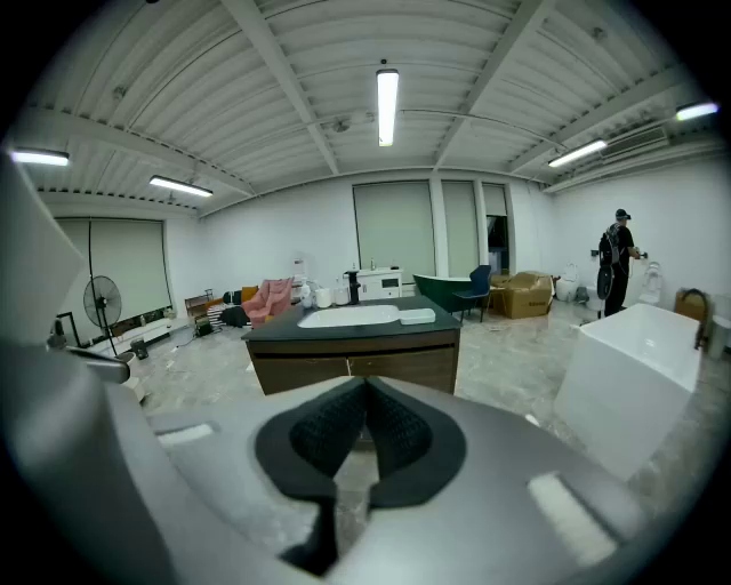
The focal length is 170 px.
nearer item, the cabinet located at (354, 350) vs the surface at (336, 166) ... The cabinet located at (354, 350).
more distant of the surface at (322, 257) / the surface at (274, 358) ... The surface at (322, 257).
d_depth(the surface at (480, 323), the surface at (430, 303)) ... 137 cm.
